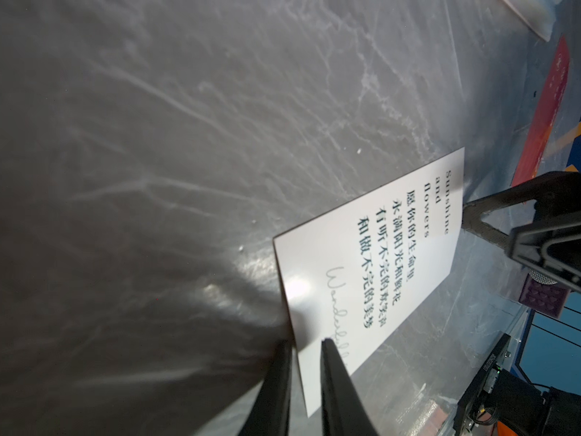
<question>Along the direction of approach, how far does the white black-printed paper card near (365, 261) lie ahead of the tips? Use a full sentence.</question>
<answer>Ignoring sideways offset, the white black-printed paper card near (365, 261) is ahead of the fingertips along the approach axis by 3.2 centimeters.</answer>
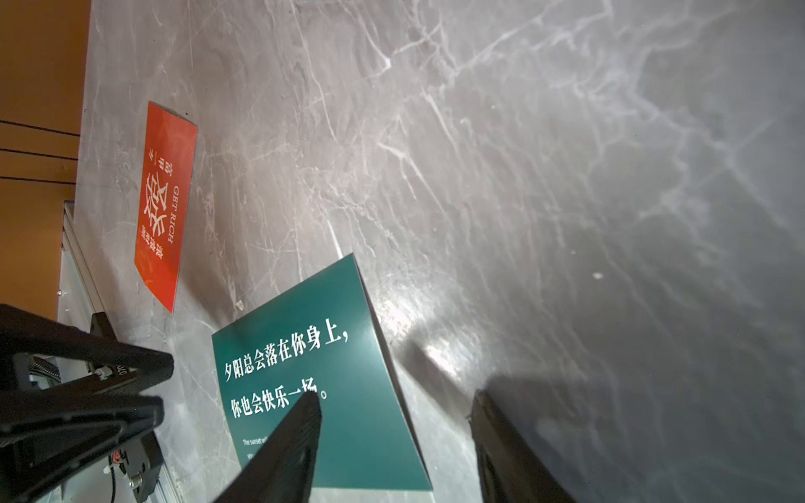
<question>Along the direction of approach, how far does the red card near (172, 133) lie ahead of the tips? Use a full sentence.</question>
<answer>Ignoring sideways offset, the red card near (172, 133) is ahead of the fingertips along the approach axis by 16.4 centimeters.</answer>
